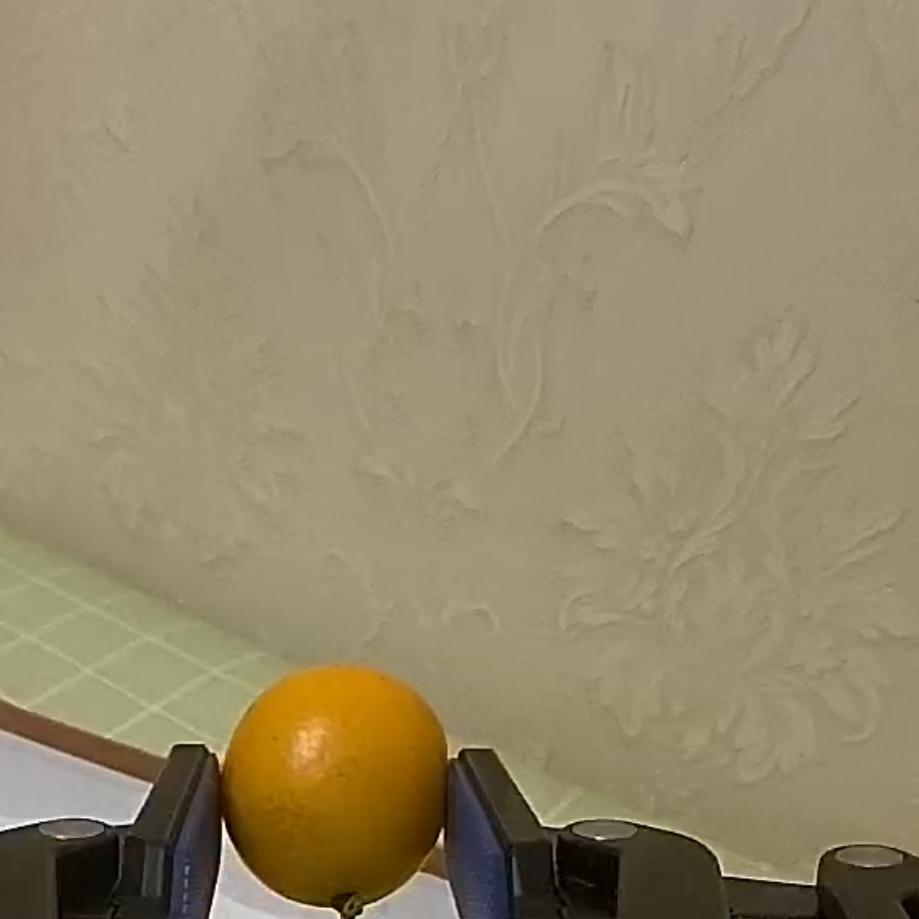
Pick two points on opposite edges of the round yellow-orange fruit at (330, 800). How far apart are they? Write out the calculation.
True size ≈ 3.0 cm
Edges: (295, 900), (376, 671)
Size in pixels = √((376 - 295)² + (900 - 671)²) = 243 px
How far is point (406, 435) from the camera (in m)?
0.483
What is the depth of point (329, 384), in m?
0.500
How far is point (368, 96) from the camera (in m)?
0.456
